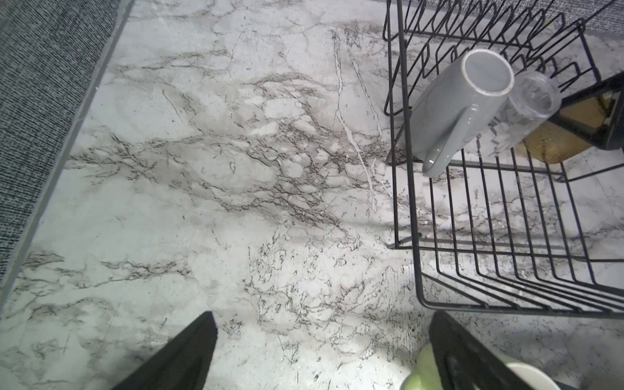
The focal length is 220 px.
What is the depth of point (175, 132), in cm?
30.0
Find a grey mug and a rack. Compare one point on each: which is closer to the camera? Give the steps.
Grey mug: pixel (458, 104), depth ≈ 21.2 cm
Rack: pixel (492, 221), depth ≈ 30.2 cm
Compare the depths: 21.2 < 30.2
Answer: grey mug
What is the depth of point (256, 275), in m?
0.26
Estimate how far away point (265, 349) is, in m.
0.24
